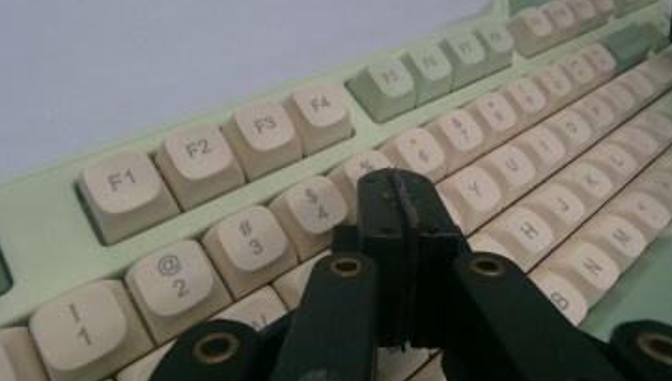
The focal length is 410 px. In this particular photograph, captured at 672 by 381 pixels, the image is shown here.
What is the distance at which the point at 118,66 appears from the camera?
0.544 feet

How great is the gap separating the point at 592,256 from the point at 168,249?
117 mm

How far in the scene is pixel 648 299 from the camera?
0.114 m

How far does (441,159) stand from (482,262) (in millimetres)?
56

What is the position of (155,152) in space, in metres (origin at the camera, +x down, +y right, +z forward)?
(-0.009, -0.045, 0.102)

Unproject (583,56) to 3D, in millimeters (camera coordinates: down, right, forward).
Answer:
(-57, 106, 170)

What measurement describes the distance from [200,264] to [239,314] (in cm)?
1.4

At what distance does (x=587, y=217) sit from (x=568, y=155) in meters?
0.025

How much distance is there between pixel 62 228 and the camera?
0.095 m

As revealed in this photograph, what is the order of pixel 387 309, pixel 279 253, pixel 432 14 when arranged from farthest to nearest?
pixel 432 14, pixel 279 253, pixel 387 309

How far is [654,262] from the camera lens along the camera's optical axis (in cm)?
12.4

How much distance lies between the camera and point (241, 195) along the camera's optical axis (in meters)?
0.108

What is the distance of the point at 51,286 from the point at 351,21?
0.180 meters

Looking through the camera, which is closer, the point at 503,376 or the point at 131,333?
the point at 503,376

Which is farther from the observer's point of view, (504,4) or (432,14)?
(432,14)

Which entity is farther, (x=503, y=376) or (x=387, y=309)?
(x=387, y=309)

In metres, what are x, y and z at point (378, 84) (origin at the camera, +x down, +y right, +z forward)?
(-0.034, 0.013, 0.130)

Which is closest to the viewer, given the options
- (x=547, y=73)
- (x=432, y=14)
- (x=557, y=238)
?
(x=557, y=238)

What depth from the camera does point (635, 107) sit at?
0.168m

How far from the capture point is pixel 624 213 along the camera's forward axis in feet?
0.431

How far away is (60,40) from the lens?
168 millimetres

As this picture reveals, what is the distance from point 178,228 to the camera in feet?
0.328

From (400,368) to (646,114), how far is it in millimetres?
154
